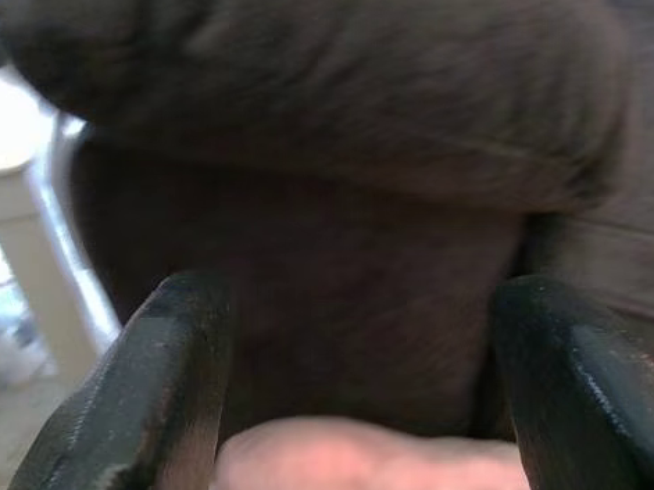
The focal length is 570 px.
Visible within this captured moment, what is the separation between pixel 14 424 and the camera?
0.732 meters

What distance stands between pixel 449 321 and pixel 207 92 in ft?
0.628

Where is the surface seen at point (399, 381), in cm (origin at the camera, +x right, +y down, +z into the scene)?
(4.4, 8.2, 33.7)

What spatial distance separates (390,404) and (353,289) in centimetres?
10.6

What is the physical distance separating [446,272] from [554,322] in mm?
214

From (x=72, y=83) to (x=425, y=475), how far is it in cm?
24.4

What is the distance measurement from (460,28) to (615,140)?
0.088 m

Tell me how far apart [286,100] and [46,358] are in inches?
30.50

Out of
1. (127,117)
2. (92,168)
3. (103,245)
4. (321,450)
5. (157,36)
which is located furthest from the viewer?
(321,450)

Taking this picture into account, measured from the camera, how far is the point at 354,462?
0.935ft

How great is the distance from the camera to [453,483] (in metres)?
0.288

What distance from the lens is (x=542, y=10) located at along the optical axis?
0.184 meters

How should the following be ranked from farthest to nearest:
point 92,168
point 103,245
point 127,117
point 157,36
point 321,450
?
1. point 321,450
2. point 103,245
3. point 92,168
4. point 127,117
5. point 157,36

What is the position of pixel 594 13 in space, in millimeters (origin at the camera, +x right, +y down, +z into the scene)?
(93, -81, 197)

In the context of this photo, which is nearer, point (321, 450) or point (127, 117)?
point (127, 117)

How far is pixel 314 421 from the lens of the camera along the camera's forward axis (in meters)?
0.310

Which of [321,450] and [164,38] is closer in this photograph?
[164,38]

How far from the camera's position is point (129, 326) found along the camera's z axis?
0.073 m

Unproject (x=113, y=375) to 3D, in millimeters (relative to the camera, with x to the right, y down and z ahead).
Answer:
(-25, 15, 64)

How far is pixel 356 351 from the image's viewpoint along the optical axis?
0.317 m

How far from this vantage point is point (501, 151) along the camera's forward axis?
0.657 feet

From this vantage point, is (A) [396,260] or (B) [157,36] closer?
(B) [157,36]

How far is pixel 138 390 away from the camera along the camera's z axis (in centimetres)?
6.1
